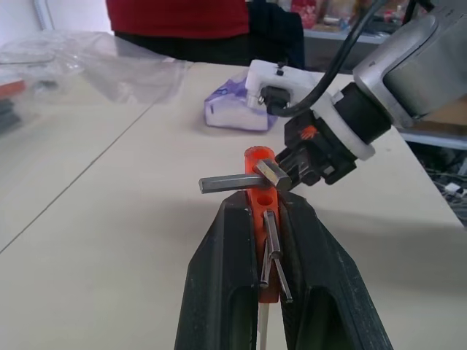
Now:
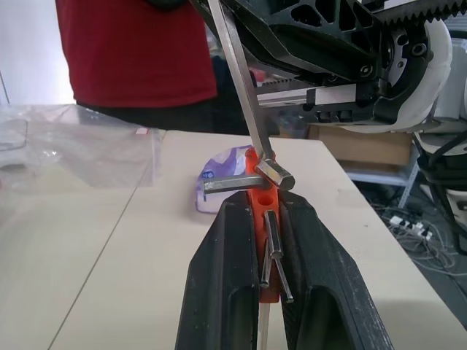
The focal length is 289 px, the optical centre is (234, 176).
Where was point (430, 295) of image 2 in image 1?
[444, 214]
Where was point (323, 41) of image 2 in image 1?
out of view
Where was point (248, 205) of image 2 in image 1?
on the gripper
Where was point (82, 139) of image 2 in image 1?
[109, 63]
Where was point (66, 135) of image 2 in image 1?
[95, 58]
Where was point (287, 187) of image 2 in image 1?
on the gripper
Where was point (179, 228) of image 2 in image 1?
[184, 137]
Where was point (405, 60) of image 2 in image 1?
out of view
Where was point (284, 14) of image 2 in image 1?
moved
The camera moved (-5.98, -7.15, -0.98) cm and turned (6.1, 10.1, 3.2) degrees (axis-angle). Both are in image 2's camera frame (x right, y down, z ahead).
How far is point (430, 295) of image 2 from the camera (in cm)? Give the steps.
In image 1: (444, 214)
Lens distortion: small
Without the rotation = (444, 214) rotated by (-6.1, -10.1, -3.2) degrees = (379, 231)
Disparity in y = 231 - 295 = -64 px
Pixels from centre = 231 - 176 = 55 px
Depth = (focal length × move down - pixels from centre × move ahead) / disparity = (289 × (-7.15) - 55 × (-0.98)) / (-64) = (-2066.35 - (-53.9)) / (-64) = -2012.45 / (-64) = 31.4 cm
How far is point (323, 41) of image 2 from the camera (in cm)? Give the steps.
In image 1: out of view, so can't triangulate
Depth by eye ≈ 9.6 cm
